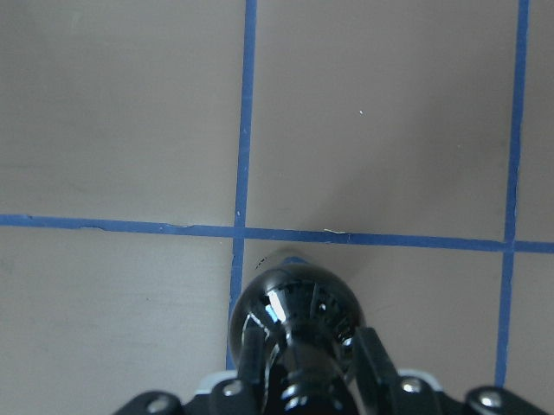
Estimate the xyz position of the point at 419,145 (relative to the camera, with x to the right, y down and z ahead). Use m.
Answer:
(0.124, -0.055, 0.359)

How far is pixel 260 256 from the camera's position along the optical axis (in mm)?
361

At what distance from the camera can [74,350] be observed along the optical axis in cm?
36.4

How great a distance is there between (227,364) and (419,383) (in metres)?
0.28

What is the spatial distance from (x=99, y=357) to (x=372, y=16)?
396 mm

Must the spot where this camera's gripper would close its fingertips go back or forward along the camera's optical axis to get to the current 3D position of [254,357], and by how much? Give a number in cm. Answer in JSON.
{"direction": "back", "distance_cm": 2.6}

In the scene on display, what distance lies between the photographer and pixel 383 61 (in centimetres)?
35.9

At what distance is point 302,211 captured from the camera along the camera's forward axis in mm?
361

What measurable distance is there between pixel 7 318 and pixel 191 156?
0.739 feet

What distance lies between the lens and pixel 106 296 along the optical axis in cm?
36.4

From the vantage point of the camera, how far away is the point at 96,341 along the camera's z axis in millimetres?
364

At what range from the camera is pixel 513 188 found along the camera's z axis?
1.174 feet

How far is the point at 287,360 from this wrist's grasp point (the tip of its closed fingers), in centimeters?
1.7

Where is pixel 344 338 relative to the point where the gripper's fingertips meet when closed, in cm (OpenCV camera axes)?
(1.8, 0.3, 2.7)

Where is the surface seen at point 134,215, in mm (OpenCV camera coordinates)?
(-132, 8, 363)

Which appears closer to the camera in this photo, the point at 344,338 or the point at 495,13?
the point at 344,338

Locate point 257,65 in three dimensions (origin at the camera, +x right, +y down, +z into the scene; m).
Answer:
(-0.021, -0.128, 0.361)

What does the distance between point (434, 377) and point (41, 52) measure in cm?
46.2

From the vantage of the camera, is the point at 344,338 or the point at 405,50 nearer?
the point at 344,338

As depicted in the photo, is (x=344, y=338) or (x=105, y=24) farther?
(x=105, y=24)

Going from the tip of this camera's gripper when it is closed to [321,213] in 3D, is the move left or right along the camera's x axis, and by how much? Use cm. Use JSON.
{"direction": "right", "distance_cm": 2.5}

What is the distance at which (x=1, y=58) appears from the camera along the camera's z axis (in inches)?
14.34

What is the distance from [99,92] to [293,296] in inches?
11.12

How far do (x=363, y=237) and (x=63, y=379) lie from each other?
30.3 cm

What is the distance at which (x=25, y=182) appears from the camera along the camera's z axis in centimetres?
36.4
